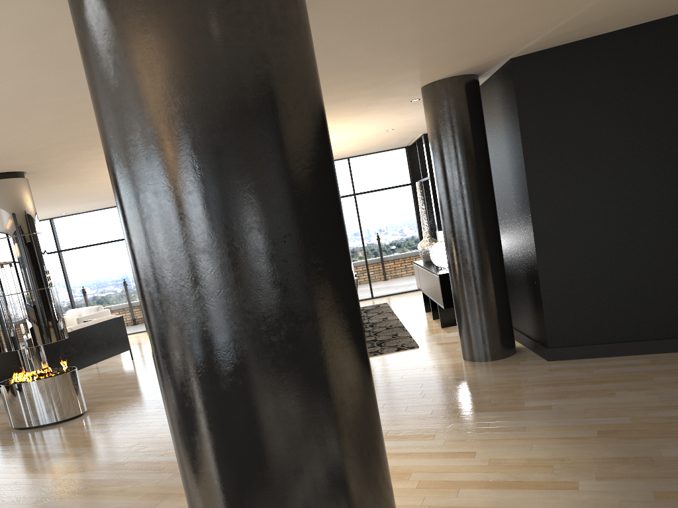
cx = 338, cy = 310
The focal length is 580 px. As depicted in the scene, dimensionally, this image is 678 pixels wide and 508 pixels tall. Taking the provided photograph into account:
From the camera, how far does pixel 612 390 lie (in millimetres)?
4458

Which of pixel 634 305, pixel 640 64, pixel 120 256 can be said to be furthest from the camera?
pixel 120 256

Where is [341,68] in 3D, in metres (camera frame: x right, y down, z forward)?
(0.02, -1.80, 4.36)

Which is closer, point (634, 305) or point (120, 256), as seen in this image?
point (634, 305)

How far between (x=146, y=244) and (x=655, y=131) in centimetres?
442

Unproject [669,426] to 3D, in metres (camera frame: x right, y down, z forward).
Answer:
(2.08, 0.74, 3.69)

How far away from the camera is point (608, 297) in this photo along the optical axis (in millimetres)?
5179

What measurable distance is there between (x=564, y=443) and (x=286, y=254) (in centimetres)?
249

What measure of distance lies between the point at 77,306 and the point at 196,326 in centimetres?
1171

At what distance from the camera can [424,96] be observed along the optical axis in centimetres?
560

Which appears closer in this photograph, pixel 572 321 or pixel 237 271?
pixel 237 271

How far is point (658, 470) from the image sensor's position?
10.5 feet

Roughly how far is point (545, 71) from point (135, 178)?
4.14 m

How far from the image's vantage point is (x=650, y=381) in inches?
177

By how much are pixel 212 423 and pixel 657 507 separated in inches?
86.8

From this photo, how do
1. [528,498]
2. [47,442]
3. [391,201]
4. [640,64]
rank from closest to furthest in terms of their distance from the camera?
1. [528,498]
2. [640,64]
3. [47,442]
4. [391,201]

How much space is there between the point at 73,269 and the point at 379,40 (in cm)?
1056

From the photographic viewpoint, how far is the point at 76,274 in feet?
41.1

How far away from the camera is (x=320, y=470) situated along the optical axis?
228 cm

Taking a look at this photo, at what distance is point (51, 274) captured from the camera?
6.42 meters

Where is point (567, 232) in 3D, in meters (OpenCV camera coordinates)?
(2.03, -0.69, 5.18)

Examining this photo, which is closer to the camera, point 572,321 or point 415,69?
point 415,69

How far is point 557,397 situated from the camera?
4.51 m
